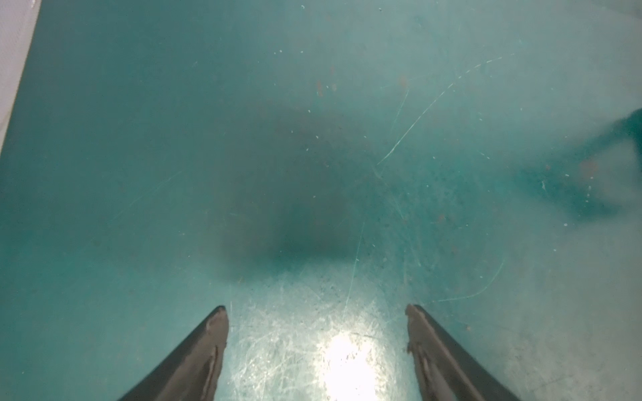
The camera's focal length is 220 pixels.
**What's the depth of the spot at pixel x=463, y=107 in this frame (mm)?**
168

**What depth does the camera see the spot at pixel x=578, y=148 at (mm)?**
175

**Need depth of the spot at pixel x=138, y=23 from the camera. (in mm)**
150

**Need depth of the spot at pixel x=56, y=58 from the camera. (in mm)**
144

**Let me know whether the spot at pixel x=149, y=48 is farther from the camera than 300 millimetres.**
no

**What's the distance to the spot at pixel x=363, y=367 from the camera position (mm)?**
148

